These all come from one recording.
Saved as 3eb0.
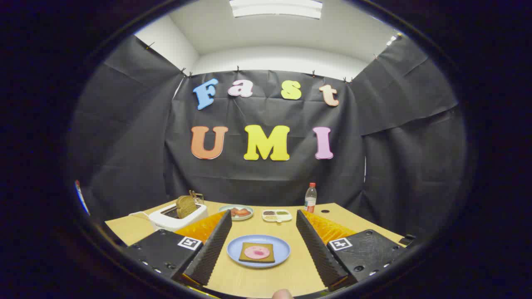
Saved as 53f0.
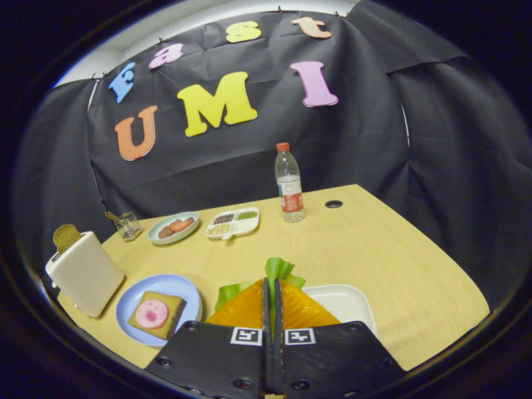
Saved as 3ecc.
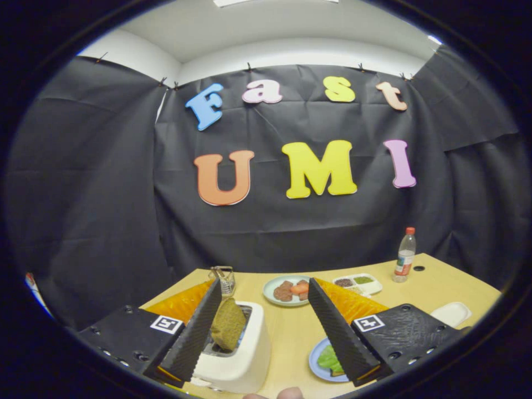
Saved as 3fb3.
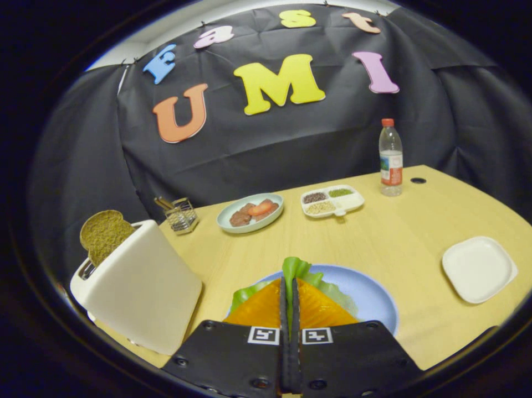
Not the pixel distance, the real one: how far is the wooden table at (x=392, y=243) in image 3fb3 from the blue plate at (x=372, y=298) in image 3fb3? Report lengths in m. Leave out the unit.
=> 0.145
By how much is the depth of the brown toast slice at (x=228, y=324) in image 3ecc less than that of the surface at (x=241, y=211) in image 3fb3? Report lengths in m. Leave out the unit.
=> 0.367
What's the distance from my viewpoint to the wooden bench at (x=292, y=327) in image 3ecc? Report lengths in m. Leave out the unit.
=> 0.345
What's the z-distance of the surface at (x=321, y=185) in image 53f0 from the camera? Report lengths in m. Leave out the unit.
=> 0.817
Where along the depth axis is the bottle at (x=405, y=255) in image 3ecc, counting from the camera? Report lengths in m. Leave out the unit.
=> 0.436
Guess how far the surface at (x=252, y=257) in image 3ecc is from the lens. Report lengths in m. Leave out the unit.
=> 0.854
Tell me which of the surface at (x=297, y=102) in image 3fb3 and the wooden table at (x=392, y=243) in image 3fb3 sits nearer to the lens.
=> wooden table at (x=392, y=243) in image 3fb3
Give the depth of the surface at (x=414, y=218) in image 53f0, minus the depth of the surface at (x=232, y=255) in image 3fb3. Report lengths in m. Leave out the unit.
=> 0.331
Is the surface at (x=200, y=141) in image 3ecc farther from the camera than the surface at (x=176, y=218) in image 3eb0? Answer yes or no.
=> yes
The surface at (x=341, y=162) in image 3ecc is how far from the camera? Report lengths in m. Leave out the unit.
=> 0.830
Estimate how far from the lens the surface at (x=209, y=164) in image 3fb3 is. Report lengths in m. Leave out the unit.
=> 0.789
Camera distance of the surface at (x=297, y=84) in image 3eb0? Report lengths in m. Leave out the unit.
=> 1.117
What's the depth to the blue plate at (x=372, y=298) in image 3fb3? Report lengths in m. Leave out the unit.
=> 0.152
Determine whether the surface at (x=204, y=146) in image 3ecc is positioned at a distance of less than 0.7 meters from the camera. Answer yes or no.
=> no
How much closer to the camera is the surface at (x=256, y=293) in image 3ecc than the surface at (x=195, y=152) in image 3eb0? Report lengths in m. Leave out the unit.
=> 0.417
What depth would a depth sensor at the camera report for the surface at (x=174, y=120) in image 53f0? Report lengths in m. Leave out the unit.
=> 0.719
